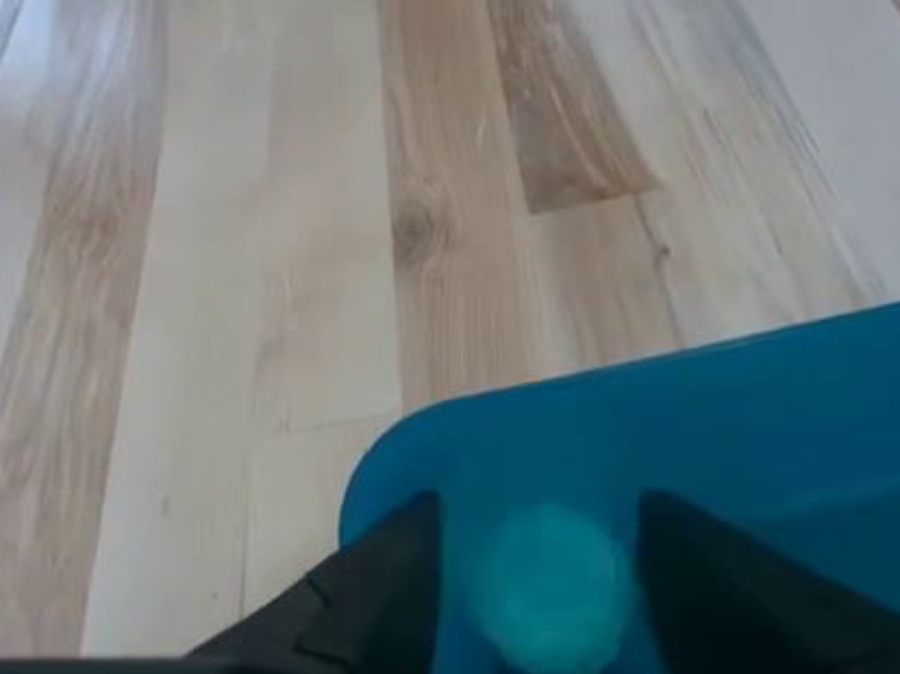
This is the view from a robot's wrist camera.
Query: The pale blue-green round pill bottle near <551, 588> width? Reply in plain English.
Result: 0.022 m wide.
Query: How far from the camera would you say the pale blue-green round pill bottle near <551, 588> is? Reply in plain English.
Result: It's about 0.098 m away.
